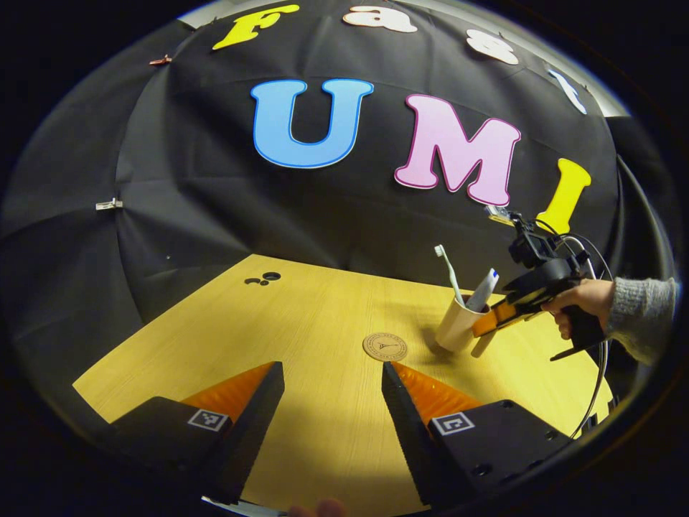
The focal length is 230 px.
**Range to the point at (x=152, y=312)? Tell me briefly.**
Close to 0.62 meters.

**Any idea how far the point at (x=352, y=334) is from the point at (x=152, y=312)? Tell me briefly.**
About 0.76 meters.

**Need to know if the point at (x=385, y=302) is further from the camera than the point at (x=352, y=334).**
yes

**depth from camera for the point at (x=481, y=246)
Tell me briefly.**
Close to 0.66 meters.

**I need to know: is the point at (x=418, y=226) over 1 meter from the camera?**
no

